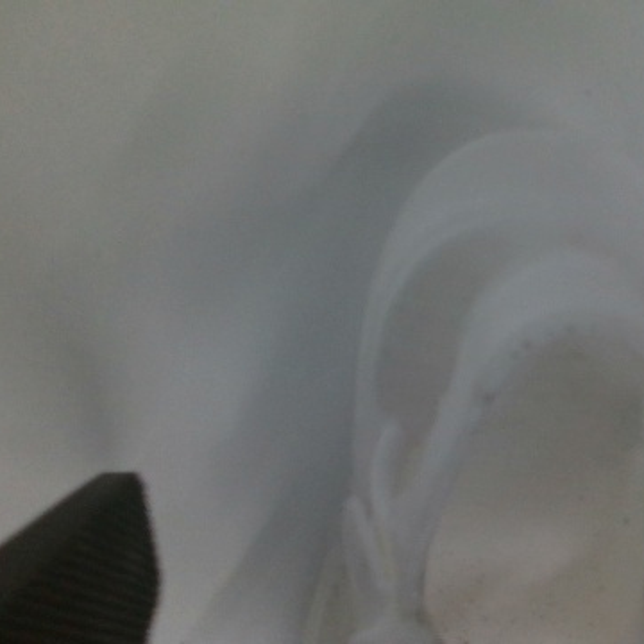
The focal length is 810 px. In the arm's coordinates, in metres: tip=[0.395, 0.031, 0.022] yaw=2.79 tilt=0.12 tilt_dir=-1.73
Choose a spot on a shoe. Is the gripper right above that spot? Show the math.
Shoe: pixel (530, 449)
Going straight down, the gripper lands at: (445, 473)
Offset right in the picture ~ 0.014 m
Offset up in the picture ~ 0.004 m
Picture right, in the arm's axes = (cos(yaw), sin(yaw)) = (cos(2.79), sin(2.79)) = (-0.939, 0.344)
Picture up, in the arm's axes = (-sin(yaw), cos(yaw)) = (-0.344, -0.939)
Move = offset right * picture right + offset up * picture up = 0.014 * (-0.939, 0.344) + 0.004 * (-0.344, -0.939) = (-0.015, 0.001) m
New position = tip + move = (0.395, 0.031) + (-0.015, 0.001) = (0.380, 0.032) m
Distance to move = sqrt((-0.015)**2 + 0.001**2) = 0.015 m
Lined up (within 0.02 m)? 0.015 < 0.02, so yes
